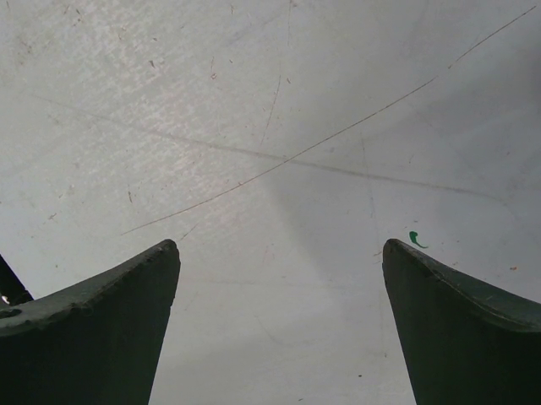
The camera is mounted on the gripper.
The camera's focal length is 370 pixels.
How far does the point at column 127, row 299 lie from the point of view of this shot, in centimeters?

Approximately 10.1 centimeters.

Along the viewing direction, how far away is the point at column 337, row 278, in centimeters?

I'd say 20.6 centimeters.

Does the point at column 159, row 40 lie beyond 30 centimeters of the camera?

no

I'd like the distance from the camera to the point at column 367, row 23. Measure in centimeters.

I'd estimate 15.9 centimeters.

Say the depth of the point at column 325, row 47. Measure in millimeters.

It's about 166 millimeters away.

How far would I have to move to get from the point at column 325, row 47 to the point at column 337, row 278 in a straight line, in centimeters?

Best guess: 12.2 centimeters.

